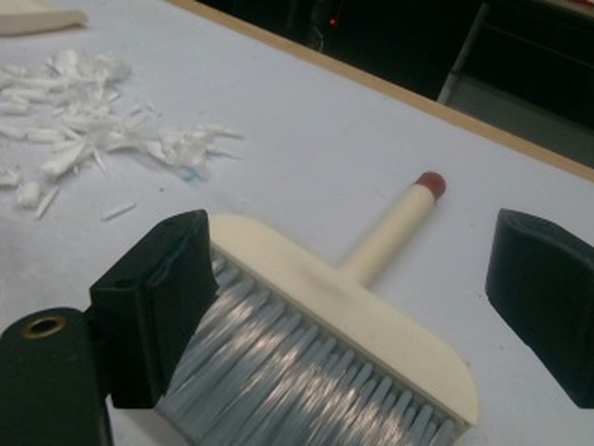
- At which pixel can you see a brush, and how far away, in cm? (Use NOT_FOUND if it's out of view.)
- <335, 316>, 18.4 cm
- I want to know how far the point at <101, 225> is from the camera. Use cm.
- 22.9 cm
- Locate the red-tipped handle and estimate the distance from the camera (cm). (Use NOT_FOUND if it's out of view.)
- <400, 218>, 26.6 cm
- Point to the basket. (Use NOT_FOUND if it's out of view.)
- NOT_FOUND
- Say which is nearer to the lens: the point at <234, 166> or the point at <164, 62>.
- the point at <234, 166>
